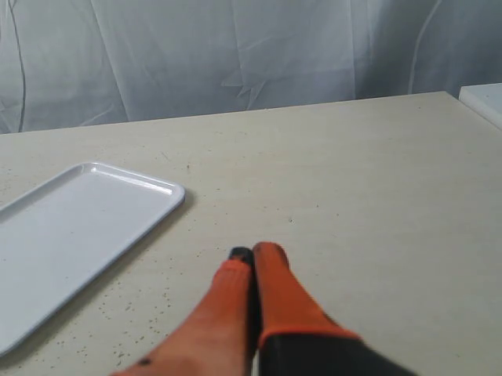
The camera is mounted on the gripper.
In this wrist-cam shot, is the tray seen at 71,236 right of the fingers? (yes/no)
Answer:
No
how far do I still have to push forward to be even with the tray seen at 71,236
Round it. Answer in a sentence.
Answer:
That'd be 0.26m.
